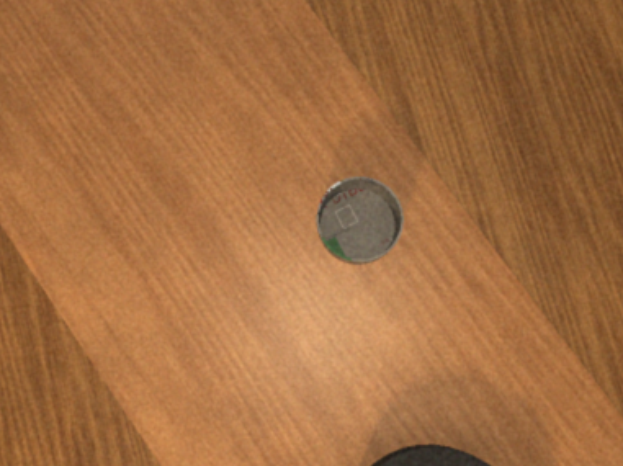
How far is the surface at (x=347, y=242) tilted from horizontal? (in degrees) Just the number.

0

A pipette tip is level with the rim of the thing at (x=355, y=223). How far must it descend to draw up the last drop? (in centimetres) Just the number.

2.0

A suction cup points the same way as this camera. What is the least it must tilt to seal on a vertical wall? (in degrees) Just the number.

78

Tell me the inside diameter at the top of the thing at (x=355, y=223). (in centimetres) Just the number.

5.2

